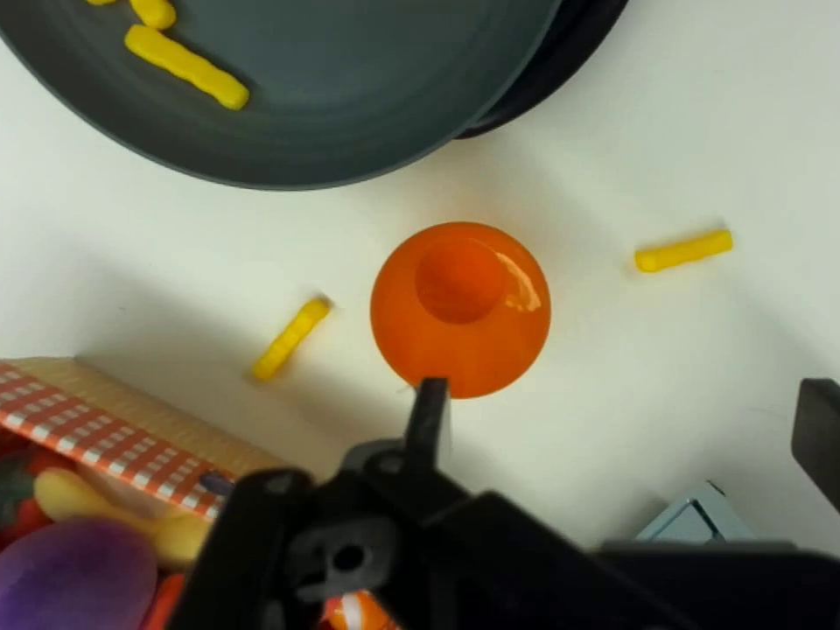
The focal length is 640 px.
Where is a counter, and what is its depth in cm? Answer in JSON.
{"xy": [607, 376], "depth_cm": 36.9}
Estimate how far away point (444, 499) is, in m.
0.101
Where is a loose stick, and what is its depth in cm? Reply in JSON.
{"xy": [290, 340], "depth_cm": 34.0}
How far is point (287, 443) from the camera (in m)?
0.365
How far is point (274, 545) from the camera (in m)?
0.094
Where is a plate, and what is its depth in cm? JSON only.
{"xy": [345, 115], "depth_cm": 29.5}
